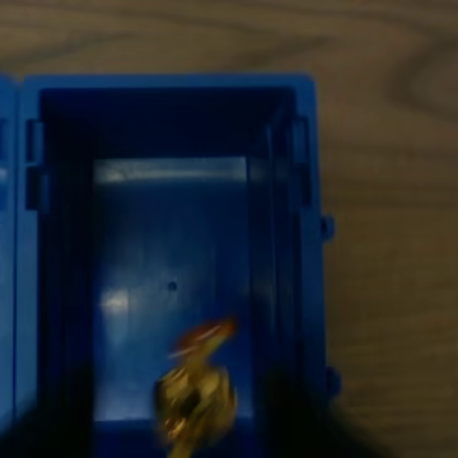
What lateral correction lines the TCP up with the gold-wrapped candy seen at (195, 388), in mm?
3 to the right
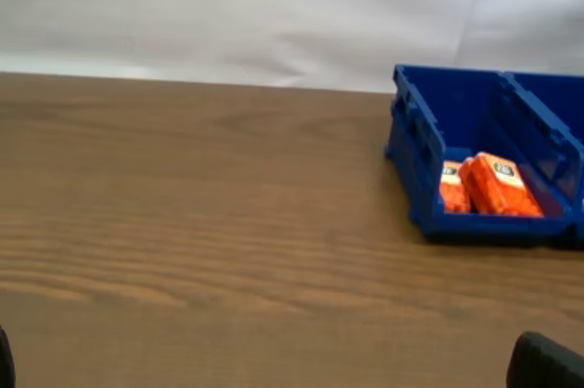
What lateral correction lines the TCP up with the tray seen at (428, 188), in mm?
112 to the right
